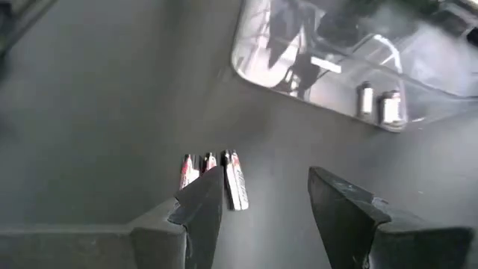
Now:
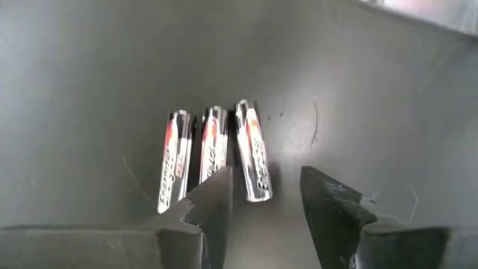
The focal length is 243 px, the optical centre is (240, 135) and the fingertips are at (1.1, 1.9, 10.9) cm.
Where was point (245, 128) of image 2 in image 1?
[231, 164]
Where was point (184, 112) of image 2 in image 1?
[194, 154]
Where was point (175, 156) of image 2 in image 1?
[189, 180]
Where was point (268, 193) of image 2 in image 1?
[248, 205]
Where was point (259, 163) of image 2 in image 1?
[240, 185]
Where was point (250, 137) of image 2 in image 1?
[234, 168]
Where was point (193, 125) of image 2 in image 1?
[200, 162]
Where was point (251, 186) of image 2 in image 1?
[238, 197]
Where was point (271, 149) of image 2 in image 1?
[247, 179]
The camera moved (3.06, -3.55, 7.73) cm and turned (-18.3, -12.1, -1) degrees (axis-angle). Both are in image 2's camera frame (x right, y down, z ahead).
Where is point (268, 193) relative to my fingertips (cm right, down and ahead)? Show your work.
Match in image 1: (248, 205)
Lens distortion: small
Without the rotation = (248, 205) rotated by (18.3, 12.1, 1) degrees = (299, 127)
Disparity in y = 127 - 193 = -66 px
Pixels from centre = 127 - 135 = -8 px
Depth = (focal length · move down - pixels from centre · move ahead) / disparity = (243 · (-3.55) - (-8) · 7.73) / (-66) = (-862.65 - (-61.84)) / (-66) = -800.81 / (-66) = 12.1 cm
Right of the camera = (x - centre x) · depth / focal length = (268 - 240) · 12.1 / 243 = 1.4 cm
Down from the camera = (y - centre y) · depth / focal length = (193 - 135) · 12.1 / 243 = 2.9 cm
Offset = (right, down, depth) - fingertips = (1.4, 2.9, 12.1) - (1.1, 1.9, 10.9) = (0.3, 1.0, 1.2) cm
Between the fingers? maybe
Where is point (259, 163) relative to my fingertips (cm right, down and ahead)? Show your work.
Match in image 1: (240, 185)
Lens distortion: small
Without the rotation = (240, 185) rotated by (18.3, 12.1, 1) degrees = (292, 107)
Disparity in y = 107 - 163 = -56 px
Pixels from centre = 107 - 135 = -28 px
Depth = (focal length · move down - pixels from centre · move ahead) / disparity = (243 · (-3.55) - (-28) · 7.73) / (-56) = (-862.65 - (-216.44)) / (-56) = -646.21 / (-56) = 11.5 cm
Right of the camera = (x - centre x) · depth / focal length = (259 - 240) · 11.5 / 243 = 0.9 cm
Down from the camera = (y - centre y) · depth / focal length = (163 - 135) · 11.5 / 243 = 1.3 cm
Offset = (right, down, depth) - fingertips = (0.9, 1.3, 11.5) - (1.1, 1.9, 10.9) = (-0.2, -0.6, 0.6) cm
Between the fingers? maybe
